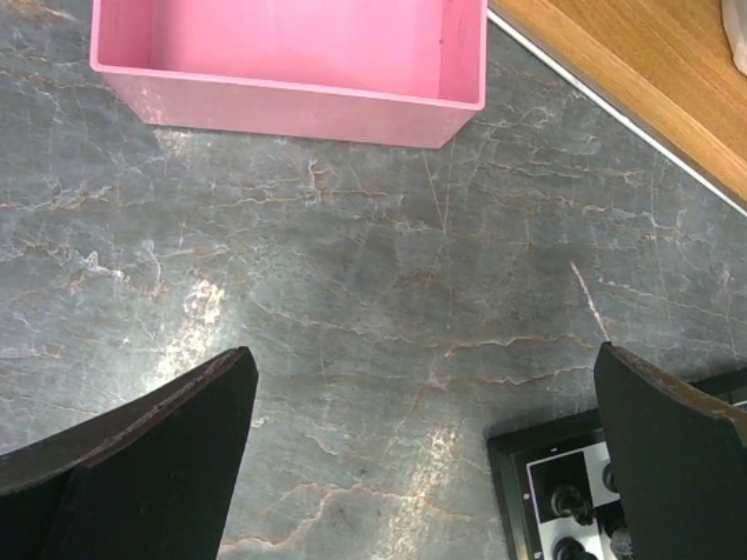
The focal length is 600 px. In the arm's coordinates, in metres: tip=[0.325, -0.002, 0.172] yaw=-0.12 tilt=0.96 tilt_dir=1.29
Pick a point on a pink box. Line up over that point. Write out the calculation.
Pink box: pixel (314, 46)
Going straight down, the gripper lands at: (354, 343)
Gap right in the picture ≈ -0.023 m
Gap up in the picture ≈ 0.151 m
Picture right, in the arm's axes = (cos(yaw), sin(yaw)) = (cos(-0.12), sin(-0.12)) = (0.993, -0.120)
Picture up, in the arm's axes = (-sin(yaw), cos(yaw)) = (0.120, 0.993)
Move = gap right · picture right + gap up · picture up = -0.023 · (0.993, -0.120) + 0.151 · (0.120, 0.993) = (-0.005, 0.153) m
Target = tip + move = (0.325, -0.002) + (-0.005, 0.153) = (0.320, 0.151) m
Length of the move = √((-0.005)² + 0.153²) = 0.153 m
Already lined up (within 0.02 m)? 0.153 ≥ 0.02, so no
